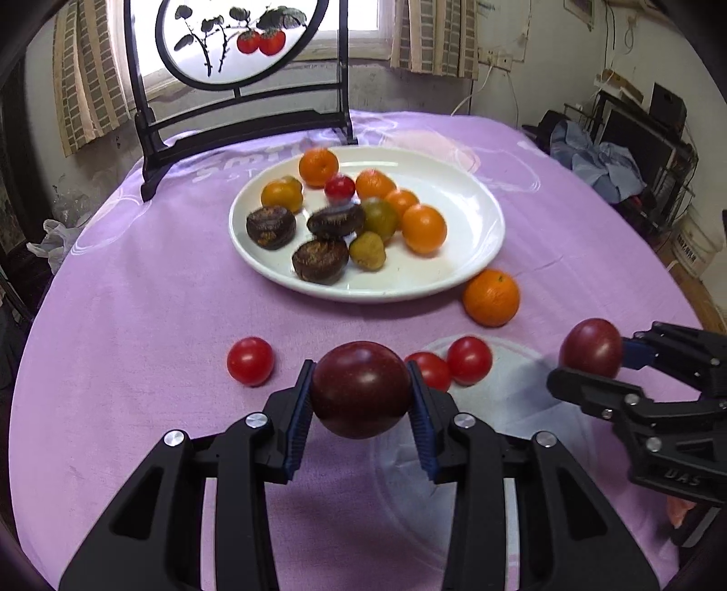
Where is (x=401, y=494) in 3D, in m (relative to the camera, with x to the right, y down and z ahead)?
(0.023, 0.105, 0.122)

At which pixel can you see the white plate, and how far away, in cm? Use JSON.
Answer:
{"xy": [472, 209], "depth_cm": 26.3}

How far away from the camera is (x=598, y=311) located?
7.88 inches

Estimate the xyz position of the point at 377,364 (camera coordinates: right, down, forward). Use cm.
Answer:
(0.6, 2.3, 9.7)

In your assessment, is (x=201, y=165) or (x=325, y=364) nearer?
(x=325, y=364)

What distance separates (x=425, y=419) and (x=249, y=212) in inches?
9.41

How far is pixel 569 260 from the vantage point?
9.63 inches

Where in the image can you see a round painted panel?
(245,41)

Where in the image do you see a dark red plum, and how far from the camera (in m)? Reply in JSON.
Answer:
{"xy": [361, 388], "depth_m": 0.092}

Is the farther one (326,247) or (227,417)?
(326,247)

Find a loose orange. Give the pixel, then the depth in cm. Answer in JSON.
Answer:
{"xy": [491, 298], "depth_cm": 17.6}

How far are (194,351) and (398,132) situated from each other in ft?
1.504

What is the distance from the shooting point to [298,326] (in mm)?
189

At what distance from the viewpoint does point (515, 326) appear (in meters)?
0.193

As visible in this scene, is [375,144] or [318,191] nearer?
[318,191]

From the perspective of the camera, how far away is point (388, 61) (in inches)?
29.84

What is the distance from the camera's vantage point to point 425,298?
8.13 inches

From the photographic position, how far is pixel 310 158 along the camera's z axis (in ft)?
0.906

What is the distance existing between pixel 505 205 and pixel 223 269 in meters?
0.325

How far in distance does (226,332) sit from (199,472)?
0.134 metres

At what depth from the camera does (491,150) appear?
403 mm
